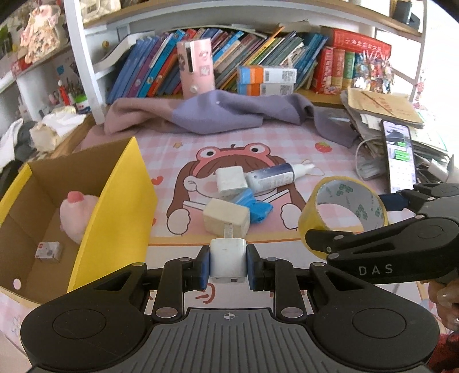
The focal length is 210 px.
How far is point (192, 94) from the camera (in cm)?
47.1
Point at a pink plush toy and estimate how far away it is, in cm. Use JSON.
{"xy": [77, 209], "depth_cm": 21.1}
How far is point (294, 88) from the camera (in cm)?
52.5
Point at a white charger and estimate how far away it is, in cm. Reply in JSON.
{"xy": [228, 259], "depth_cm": 12.9}
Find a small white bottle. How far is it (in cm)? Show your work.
Pixel: (265, 179)
Edges: (278, 164), (284, 185)
Apparent size = sqrt((284 - 278)^2 + (185 - 164)^2) = 22 px
Real size: about 3.2 cm
Depth = focal length * real size / apparent size = 210 * 3.2 / 22 = 30.5 cm
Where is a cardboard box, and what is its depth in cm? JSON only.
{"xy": [120, 235], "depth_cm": 19.6}
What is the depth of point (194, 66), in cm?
41.5
